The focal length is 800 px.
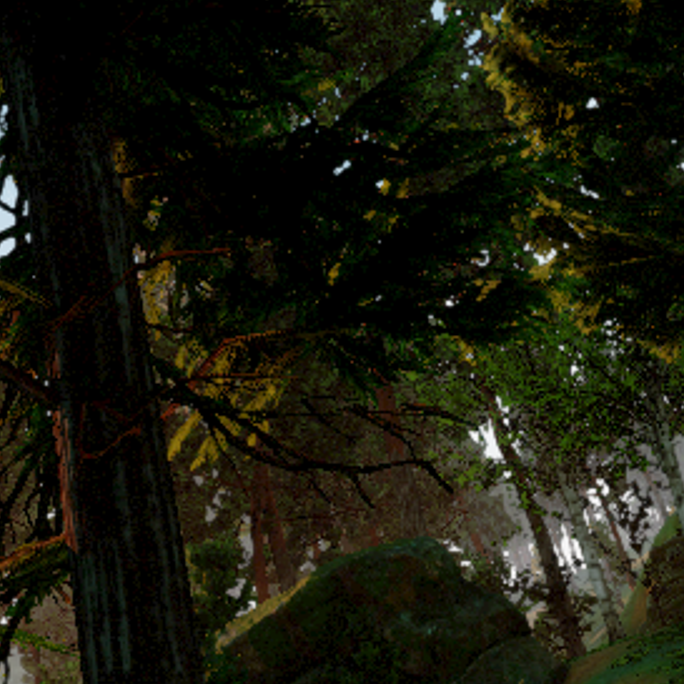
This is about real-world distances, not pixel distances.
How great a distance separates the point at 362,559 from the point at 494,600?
3.36 m

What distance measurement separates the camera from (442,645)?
15231 millimetres

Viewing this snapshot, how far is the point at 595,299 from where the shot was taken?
9010mm

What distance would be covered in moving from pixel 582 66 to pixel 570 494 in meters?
27.1

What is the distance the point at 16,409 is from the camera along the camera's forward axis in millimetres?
1700

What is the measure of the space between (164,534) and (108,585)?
0.40ft

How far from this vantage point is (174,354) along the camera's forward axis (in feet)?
145

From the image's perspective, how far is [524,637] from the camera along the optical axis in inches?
659

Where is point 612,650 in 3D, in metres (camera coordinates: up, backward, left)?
(-6.61, -15.80, -5.74)

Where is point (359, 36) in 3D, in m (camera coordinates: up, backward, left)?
(13.63, -38.67, -1.23)

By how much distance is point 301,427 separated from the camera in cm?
3486

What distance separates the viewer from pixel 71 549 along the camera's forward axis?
150 cm

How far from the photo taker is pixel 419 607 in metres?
16.0

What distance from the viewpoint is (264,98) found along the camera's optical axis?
1856mm

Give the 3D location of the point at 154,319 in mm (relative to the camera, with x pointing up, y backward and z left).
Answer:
(62, -3213, 652)

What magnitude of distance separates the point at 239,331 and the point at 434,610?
46.5 feet
